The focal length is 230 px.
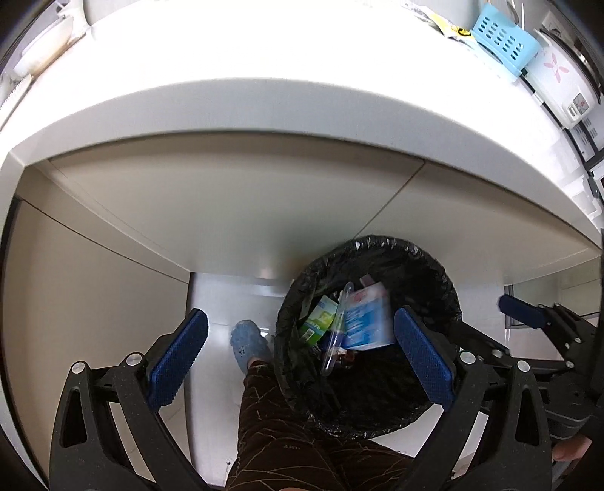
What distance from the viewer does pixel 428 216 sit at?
0.24 metres

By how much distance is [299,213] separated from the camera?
26.8cm

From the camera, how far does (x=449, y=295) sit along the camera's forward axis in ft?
0.94

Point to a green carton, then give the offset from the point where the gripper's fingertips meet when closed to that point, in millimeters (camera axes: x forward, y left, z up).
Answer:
(319, 321), offset (329, -42, -117)

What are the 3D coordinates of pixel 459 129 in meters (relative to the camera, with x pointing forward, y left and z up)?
(0.096, -0.091, 0.067)

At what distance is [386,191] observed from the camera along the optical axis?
0.679ft

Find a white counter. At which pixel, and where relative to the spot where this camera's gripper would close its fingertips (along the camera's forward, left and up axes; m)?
(264, 113), offset (-0.026, 0.018, 0.105)

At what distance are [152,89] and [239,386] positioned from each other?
925mm

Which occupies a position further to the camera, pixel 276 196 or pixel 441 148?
pixel 276 196

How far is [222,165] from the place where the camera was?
0.18 m

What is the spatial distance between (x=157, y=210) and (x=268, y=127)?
0.774ft

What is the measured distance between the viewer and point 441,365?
62mm

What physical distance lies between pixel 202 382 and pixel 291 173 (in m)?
0.89

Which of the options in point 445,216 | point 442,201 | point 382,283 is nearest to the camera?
point 442,201

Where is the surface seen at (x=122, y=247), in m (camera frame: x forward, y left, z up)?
(0.372, 0.359, 0.000)

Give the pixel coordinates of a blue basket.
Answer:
(502, 34)

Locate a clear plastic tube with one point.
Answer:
(334, 340)

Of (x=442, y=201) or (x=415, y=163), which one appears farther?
(x=442, y=201)

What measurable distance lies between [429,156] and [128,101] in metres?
0.18

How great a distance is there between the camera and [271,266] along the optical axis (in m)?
0.57

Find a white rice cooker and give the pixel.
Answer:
[562, 79]

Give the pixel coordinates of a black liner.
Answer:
(433,264)

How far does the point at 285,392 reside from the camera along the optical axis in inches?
9.03
